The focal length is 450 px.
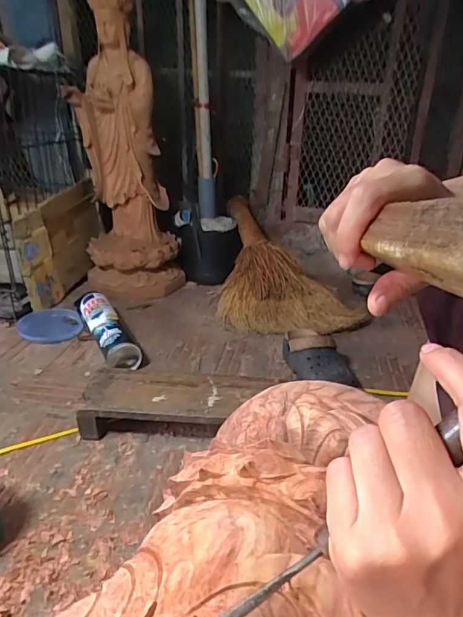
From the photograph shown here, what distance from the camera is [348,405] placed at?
35.4 cm

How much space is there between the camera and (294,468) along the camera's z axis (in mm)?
307

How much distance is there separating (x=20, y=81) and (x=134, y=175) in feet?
0.964

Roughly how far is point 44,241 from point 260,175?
0.616 metres

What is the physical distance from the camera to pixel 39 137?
112.3 cm

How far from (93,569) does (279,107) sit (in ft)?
3.577

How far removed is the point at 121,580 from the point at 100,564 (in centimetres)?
27.2

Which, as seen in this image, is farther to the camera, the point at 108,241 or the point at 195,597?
the point at 108,241

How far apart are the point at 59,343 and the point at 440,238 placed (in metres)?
0.871

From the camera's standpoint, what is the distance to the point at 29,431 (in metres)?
0.688

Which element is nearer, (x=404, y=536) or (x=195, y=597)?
(x=404, y=536)

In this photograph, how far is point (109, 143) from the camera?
972 mm

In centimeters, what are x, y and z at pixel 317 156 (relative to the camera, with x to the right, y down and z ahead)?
(9.0, -16.0, 47.4)

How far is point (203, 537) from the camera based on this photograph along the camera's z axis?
27.9 cm

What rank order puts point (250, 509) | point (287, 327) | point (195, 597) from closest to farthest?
point (195, 597)
point (250, 509)
point (287, 327)

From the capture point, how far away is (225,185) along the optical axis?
181.1cm

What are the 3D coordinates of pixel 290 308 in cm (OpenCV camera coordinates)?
(13.4, 0.1, 101.8)

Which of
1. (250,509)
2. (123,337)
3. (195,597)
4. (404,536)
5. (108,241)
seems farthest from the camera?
(108,241)

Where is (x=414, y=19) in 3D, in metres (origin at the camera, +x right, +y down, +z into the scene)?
(0.446, -0.703, 1.103)

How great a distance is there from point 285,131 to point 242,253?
0.404 metres

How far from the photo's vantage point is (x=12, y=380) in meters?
0.801

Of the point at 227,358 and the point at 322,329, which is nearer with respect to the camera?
the point at 227,358

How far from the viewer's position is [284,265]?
3.630 feet
